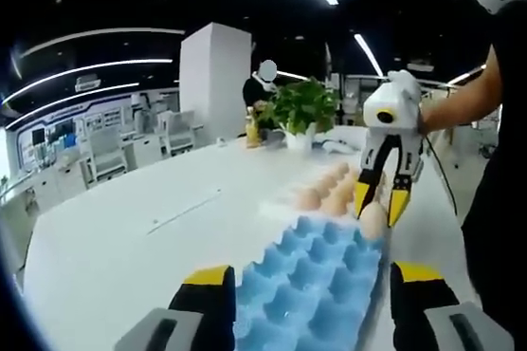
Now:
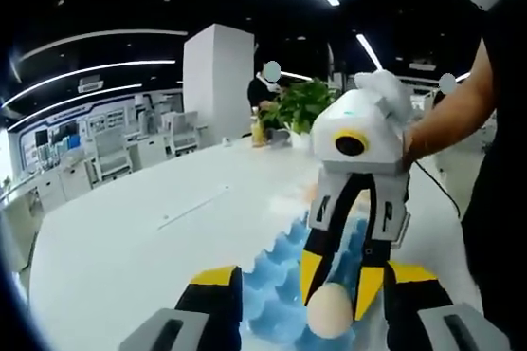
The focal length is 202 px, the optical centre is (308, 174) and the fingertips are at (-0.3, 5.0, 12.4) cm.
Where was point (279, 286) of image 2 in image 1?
[267, 302]
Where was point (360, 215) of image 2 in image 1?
[355, 224]
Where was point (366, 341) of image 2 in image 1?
out of view
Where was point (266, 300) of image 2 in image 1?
[254, 317]
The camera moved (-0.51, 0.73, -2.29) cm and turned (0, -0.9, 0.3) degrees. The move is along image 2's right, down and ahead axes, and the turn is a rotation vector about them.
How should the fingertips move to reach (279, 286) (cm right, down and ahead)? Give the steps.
Match in image 1: (267, 302)
Lens distortion: too large to triangulate
Depth: about 19.4 cm
Right of the camera: about -3.2 cm
Down from the camera: about 12.1 cm
From the fingertips = (right, down, depth) - fingertips = (-3.2, 12.1, 19.4) - (-0.3, 5.0, 12.4) = (-2.9, 7.1, 7.0) cm
Between the fingers? no
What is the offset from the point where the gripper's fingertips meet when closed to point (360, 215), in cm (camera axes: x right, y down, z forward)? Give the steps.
Match in image 1: (355, 224)
Lens distortion: small
Without the rotation = (355, 224) rotated by (0, 0.9, -0.3) degrees = (359, 224)
Disparity in y = 224 - 215 = 9 px, too small to triangulate
Depth: about 33.8 cm
Right of the camera: about 9.0 cm
Down from the camera: about 7.2 cm
From the fingertips = (right, down, depth) - fingertips = (9.0, 7.2, 33.8) - (-0.3, 5.0, 12.4) = (9.3, 2.2, 21.4) cm
Between the fingers? no
